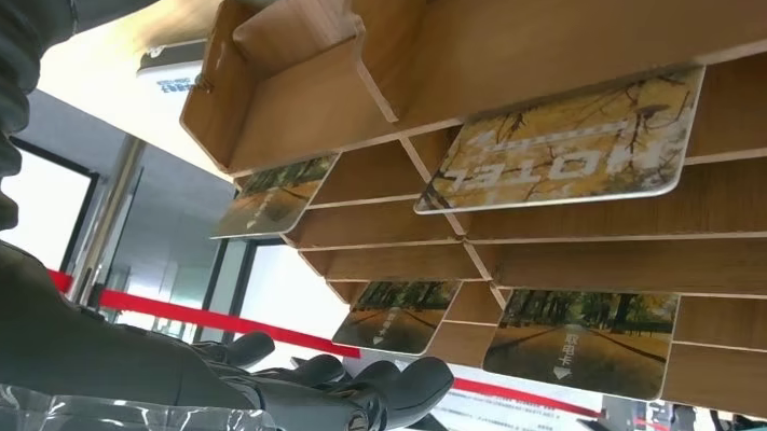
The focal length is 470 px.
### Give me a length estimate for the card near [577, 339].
54 mm

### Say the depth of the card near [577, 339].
155 mm

